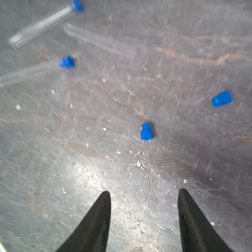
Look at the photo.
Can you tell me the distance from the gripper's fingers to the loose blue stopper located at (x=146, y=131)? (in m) approx. 0.106m
